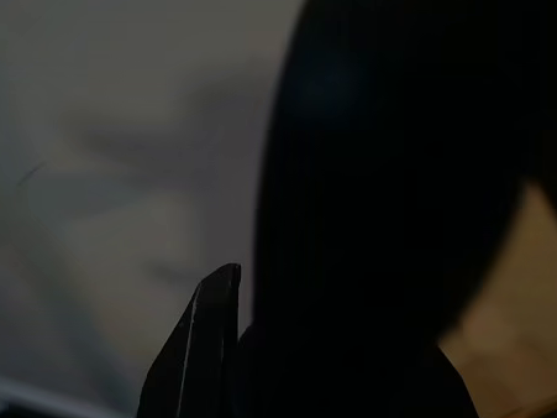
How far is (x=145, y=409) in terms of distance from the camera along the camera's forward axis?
0.071 meters

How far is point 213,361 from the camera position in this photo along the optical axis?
7.9 cm

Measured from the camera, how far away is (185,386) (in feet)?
0.245

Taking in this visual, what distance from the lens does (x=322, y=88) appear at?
0.127 m

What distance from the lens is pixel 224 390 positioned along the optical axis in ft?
0.245

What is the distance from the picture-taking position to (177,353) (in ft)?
0.266

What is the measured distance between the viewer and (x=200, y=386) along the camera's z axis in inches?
2.95
